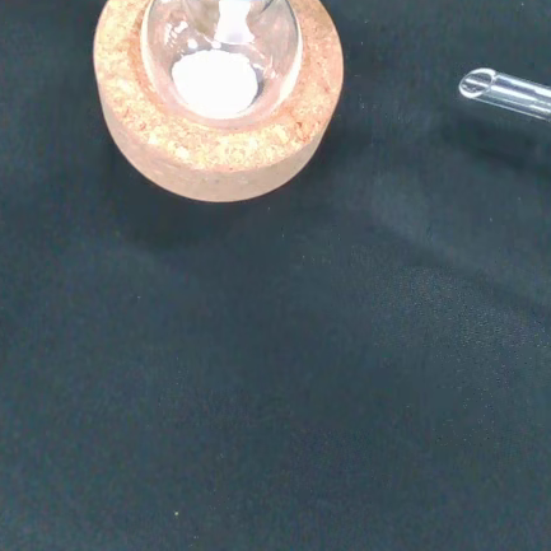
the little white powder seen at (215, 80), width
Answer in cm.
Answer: Probably around 2.3 centimetres.
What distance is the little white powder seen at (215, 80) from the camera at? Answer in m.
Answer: Its depth is about 0.239 metres.
